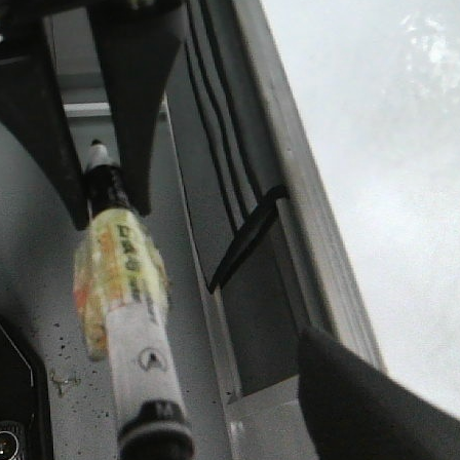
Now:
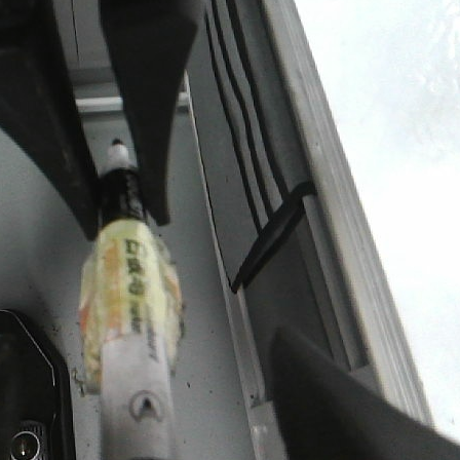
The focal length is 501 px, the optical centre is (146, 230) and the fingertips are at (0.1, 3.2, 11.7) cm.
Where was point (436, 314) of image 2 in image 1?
[399, 305]
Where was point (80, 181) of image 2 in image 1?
[73, 174]
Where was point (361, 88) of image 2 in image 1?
[329, 99]
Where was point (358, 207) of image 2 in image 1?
[328, 208]
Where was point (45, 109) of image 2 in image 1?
[46, 109]
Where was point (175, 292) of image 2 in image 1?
[162, 271]
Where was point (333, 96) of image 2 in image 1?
[302, 105]
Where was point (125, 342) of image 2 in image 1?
[128, 309]
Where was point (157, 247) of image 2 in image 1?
[144, 233]
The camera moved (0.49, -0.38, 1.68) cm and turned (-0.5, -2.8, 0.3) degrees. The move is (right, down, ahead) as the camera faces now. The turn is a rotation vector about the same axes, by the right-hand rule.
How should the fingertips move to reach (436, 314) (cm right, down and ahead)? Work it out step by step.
In image 1: (399, 305)
Lens distortion: small
With the camera's turn undone = (399, 305) rotated by (0.5, 2.8, -0.3) degrees = (431, 301)
Shift in y = 301 - 314 = -13 px
Pixels from centre = 301 - 230 = 71 px
Depth = (focal length * move down - pixels from centre * move ahead) / shift = (501 * (-0.38) - 71 * 1.68) / (-13) = (-190.38 - 119.28) / (-13) = -309.66 / (-13) = 23.8 cm
Right of the camera ≈ 13.6 cm
Down from the camera ≈ 3.9 cm
From the fingertips = (right, down, depth) - fingertips = (13.6, 3.9, 23.8) - (0.1, 3.2, 11.7) = (13.5, 0.7, 12.1) cm
Is that point where the fingertips would close? no
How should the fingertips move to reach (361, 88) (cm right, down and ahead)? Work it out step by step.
In image 1: (329, 99)
Lens distortion: small
With the camera's turn undone = (329, 99) rotated by (0.5, 2.8, -0.3) degrees = (357, 91)
Shift in x = 357 - 361 = -4 px, too small to triangulate
Depth ≈ 28.7 cm
Right of the camera ≈ 12.2 cm
Down from the camera ≈ -8.0 cm
From the fingertips = (right, down, depth) - fingertips = (12.2, -8.0, 28.7) - (0.1, 3.2, 11.7) = (12.1, -11.2, 17.0) cm
Is that point where the fingertips would close? no
